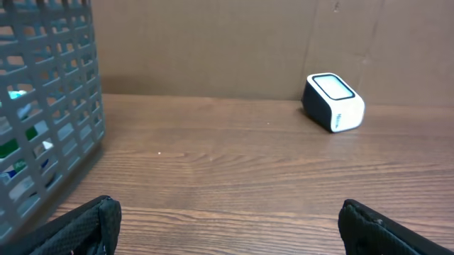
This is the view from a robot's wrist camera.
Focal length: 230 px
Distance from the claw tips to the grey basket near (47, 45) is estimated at 0.261 m.
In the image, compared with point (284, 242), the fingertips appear higher.
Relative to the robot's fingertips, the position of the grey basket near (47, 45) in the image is higher.
